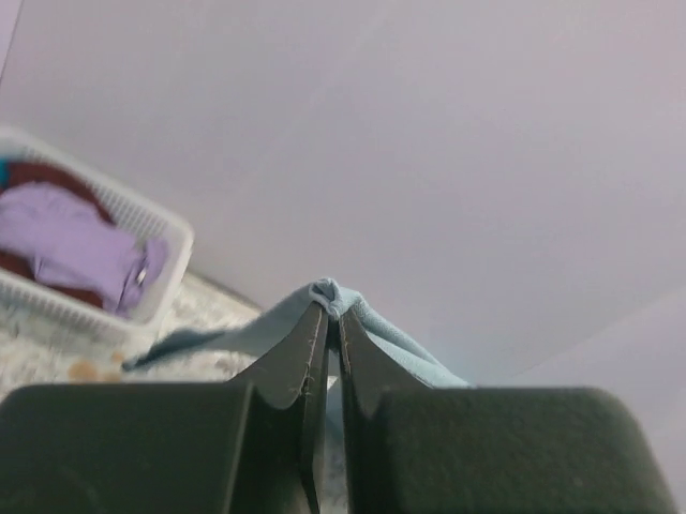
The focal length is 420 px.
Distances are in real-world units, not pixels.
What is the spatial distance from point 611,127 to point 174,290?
742 mm

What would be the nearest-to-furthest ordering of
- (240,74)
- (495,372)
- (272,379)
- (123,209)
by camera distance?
(272,379)
(240,74)
(123,209)
(495,372)

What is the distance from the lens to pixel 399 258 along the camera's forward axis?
83.5cm

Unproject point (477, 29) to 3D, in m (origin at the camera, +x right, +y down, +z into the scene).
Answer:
(0.200, -0.324, 0.583)

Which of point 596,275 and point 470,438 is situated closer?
point 470,438

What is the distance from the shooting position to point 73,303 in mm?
553

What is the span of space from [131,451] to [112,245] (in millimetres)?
720

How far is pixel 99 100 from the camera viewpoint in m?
0.643

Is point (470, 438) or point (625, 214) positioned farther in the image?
point (625, 214)

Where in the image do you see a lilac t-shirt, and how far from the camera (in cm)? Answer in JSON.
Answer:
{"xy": [75, 241], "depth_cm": 62.3}

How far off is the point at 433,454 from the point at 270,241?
31.44 inches

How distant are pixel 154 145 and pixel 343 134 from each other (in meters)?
0.313

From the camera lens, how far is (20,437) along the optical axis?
3.1cm

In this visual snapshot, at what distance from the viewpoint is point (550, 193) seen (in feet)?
2.425

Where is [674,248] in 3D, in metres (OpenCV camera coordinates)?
(0.658, -0.023, 0.803)

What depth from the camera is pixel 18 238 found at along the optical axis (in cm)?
56.6

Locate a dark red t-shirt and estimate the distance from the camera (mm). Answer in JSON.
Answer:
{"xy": [43, 177], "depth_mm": 650}

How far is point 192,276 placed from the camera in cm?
83.9

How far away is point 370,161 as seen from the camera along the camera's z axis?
707 millimetres
